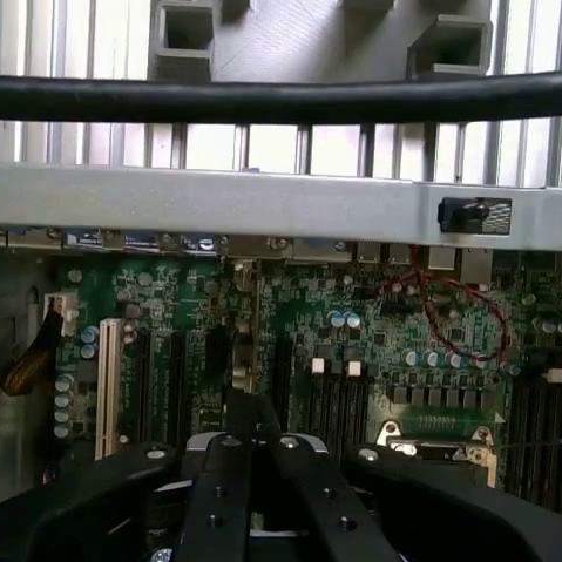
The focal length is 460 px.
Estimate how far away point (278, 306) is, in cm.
27.5
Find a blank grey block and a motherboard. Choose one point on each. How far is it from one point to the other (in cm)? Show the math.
Blank grey block: at (453, 47), depth: about 26.0 cm
Motherboard: at (430, 363), depth: about 26.6 cm
Offset across the image: about 18.1 cm
Depth offset = 26.6 - 26.0 = 0.6 cm
Distance = sqrt(offset across the image^2 + depth offset^2) = sqrt(18.1^2 + 0.6^2) = 18.1 cm
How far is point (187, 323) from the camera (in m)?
0.28
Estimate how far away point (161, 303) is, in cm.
27.6
